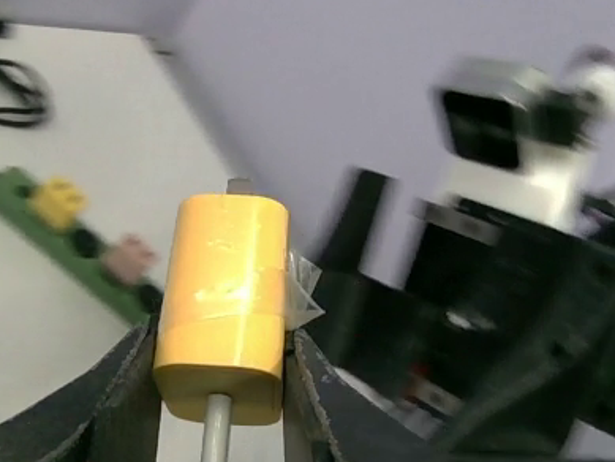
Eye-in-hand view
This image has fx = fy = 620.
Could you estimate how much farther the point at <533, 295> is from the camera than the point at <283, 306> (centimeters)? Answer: about 11.6 centimeters
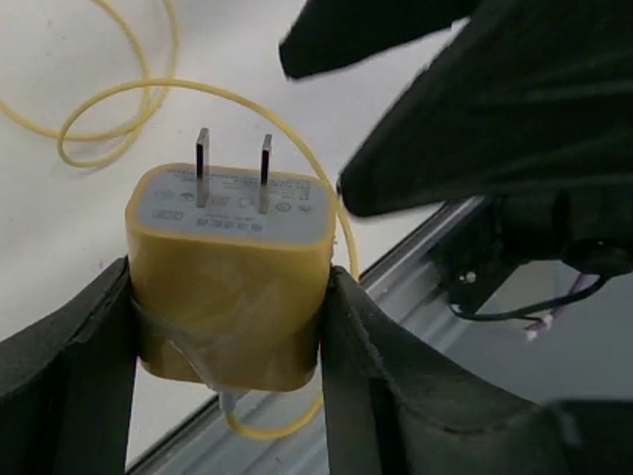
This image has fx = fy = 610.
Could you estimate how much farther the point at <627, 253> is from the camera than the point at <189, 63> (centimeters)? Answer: about 7.3 centimeters
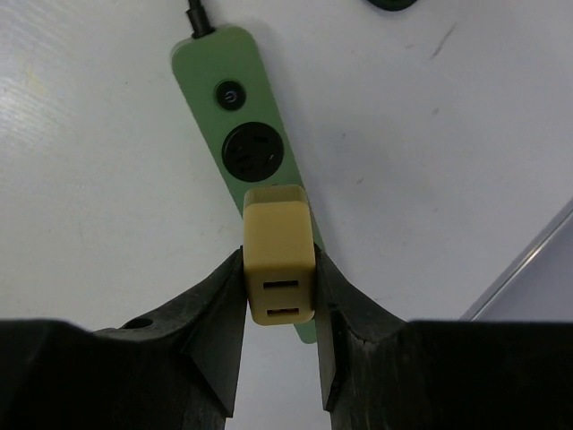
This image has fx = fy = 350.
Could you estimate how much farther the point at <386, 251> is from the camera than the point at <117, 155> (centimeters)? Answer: about 10.5 centimeters
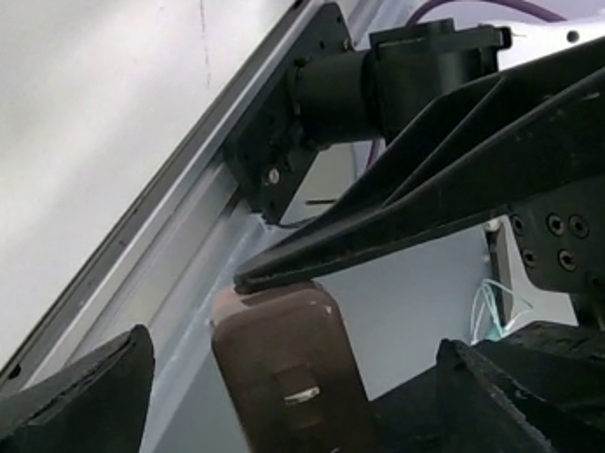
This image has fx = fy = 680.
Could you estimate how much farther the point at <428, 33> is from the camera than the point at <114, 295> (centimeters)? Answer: about 6.5 centimeters
